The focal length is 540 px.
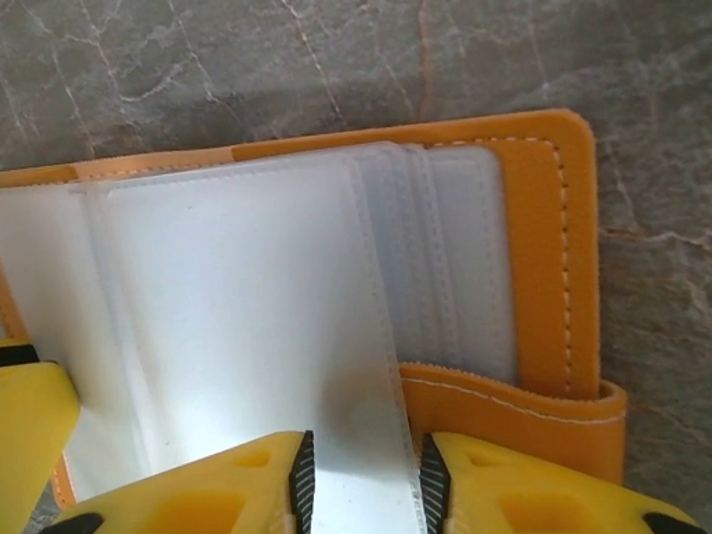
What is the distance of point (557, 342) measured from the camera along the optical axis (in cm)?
7.6

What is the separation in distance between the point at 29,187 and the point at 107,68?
0.033 m

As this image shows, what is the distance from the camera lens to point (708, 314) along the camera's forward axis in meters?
0.073

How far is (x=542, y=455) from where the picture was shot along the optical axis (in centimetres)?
7.8

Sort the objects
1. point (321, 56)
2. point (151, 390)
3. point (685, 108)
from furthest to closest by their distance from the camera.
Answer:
point (151, 390), point (321, 56), point (685, 108)

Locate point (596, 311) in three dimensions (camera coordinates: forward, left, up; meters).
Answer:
(0.073, -0.033, -0.006)

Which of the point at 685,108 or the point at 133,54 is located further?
the point at 133,54

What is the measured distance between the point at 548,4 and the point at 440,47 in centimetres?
1.6

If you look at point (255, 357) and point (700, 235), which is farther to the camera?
point (255, 357)

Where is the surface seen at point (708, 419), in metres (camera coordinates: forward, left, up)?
(0.078, -0.052, -0.022)

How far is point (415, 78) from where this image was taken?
3.20 inches

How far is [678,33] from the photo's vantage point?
0.064m

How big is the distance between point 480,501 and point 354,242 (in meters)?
0.038

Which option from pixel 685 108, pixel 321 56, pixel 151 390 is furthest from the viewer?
pixel 151 390

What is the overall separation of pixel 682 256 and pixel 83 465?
0.496 ft

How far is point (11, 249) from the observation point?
0.134m

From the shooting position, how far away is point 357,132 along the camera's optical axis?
0.281 ft

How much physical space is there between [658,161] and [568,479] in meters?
0.044

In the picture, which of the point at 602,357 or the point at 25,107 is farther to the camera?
the point at 25,107

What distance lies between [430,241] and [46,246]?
0.094 metres

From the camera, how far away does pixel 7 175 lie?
0.126 meters

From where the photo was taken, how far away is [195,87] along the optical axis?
101 mm

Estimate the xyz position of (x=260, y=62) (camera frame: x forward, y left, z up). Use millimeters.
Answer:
(93, 17, 35)
